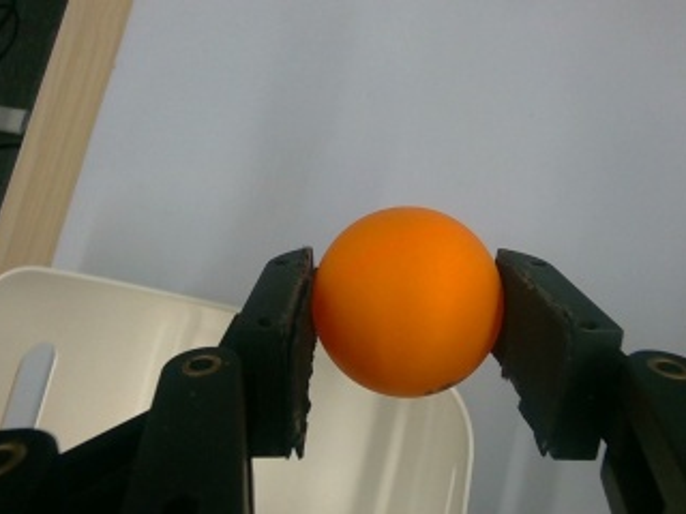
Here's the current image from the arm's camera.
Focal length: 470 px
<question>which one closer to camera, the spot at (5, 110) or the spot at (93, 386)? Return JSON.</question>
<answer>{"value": "spot at (93, 386)"}</answer>
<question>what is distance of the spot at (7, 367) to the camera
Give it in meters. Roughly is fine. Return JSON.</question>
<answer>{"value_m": 0.27}</answer>
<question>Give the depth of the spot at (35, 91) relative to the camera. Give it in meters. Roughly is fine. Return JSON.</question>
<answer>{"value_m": 1.33}</answer>
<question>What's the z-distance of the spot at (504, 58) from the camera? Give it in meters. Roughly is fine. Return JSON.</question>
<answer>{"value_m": 0.35}</answer>
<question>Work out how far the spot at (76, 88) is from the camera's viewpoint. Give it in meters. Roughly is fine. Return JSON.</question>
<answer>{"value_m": 0.47}</answer>
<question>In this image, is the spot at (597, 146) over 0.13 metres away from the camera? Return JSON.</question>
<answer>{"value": true}</answer>
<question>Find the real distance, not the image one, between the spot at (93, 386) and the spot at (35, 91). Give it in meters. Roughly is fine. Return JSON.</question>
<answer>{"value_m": 1.31}</answer>
